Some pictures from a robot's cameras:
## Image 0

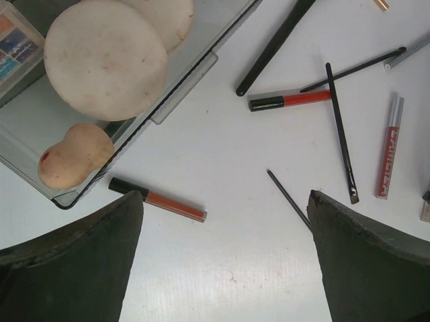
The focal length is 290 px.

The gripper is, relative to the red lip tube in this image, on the left.
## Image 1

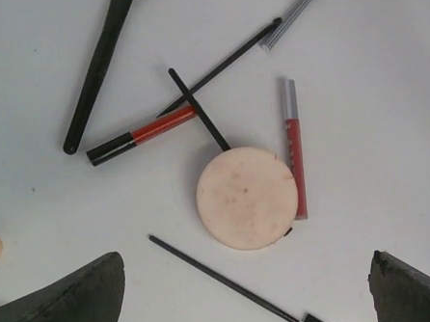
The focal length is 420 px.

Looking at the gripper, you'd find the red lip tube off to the right in this shot.
